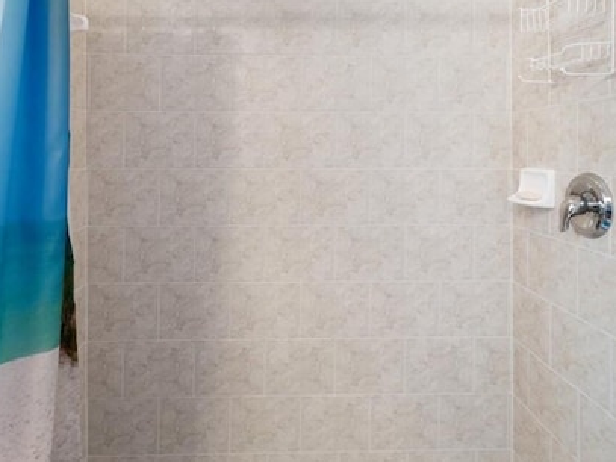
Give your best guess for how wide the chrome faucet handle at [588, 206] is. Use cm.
roughly 15.9cm
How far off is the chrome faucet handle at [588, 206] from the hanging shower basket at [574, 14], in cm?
roughly 50.6cm
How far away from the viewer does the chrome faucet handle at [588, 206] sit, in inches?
roughly 56.3in
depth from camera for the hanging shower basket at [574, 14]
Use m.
roughly 1.516m
